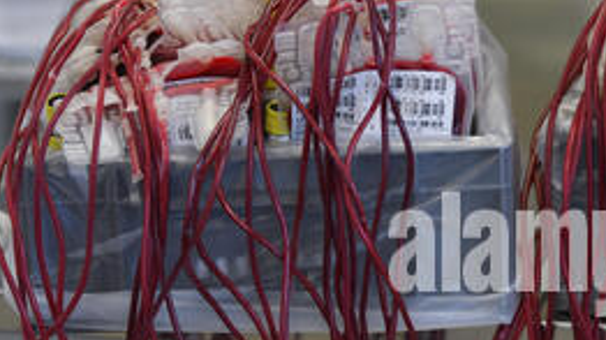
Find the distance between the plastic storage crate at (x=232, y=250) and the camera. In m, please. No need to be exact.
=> 1.3m
